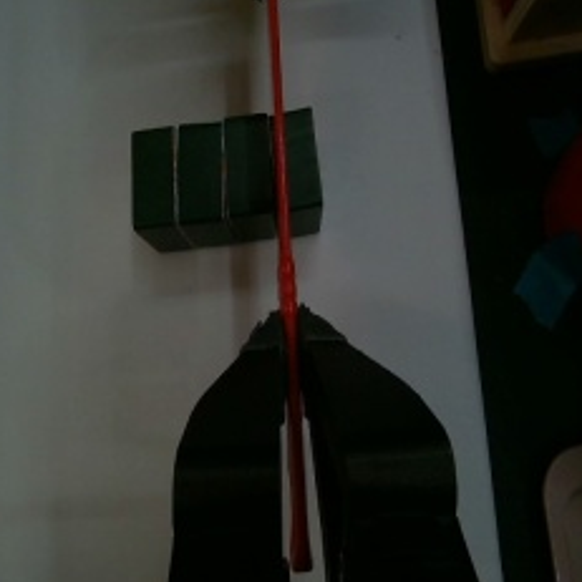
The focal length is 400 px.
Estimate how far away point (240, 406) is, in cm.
8.6
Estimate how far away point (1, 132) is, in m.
0.23
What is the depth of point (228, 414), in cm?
8.3
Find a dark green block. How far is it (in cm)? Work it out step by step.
Position in the image: (152, 165)
Edge pixels: (132, 194), (171, 188)
Apparent size = √((171 − 132)² + (194 − 188)²) = 39 px
Real size ≈ 1.9 cm
Distance = focal length × real size ÷ apparent size = 400 × 1.9 ÷ 39 = 19.5 cm
